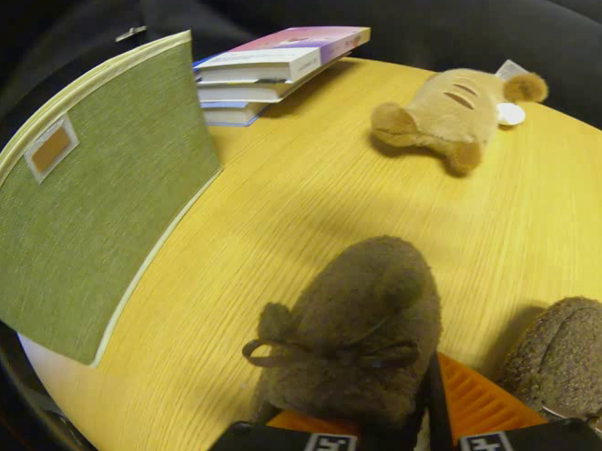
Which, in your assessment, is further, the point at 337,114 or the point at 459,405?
the point at 337,114

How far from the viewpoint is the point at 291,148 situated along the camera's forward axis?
0.328 m

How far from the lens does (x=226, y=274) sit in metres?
0.237

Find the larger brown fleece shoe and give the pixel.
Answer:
[356, 329]

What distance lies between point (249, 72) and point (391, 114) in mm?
177

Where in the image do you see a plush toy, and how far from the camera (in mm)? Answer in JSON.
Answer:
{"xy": [452, 115], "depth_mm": 244}

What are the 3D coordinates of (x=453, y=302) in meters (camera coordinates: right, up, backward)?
(0.103, -0.063, -0.182)

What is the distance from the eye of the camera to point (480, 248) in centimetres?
20.4

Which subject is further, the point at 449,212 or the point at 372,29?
the point at 372,29

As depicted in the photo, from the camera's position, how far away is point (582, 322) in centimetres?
9.6

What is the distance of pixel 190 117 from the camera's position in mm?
240

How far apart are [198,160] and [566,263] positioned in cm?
35.0

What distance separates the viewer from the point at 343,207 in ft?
0.854

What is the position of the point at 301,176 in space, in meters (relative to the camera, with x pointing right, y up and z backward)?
(-0.002, 0.055, -0.295)

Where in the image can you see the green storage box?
(92, 193)

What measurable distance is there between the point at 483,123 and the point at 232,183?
263 mm

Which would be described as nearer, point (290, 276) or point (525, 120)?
point (290, 276)

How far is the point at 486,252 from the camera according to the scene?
0.200 meters

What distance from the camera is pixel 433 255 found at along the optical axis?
8.28 inches

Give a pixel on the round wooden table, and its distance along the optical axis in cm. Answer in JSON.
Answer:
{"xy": [329, 193], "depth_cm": 27.5}

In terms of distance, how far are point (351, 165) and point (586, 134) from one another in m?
0.386
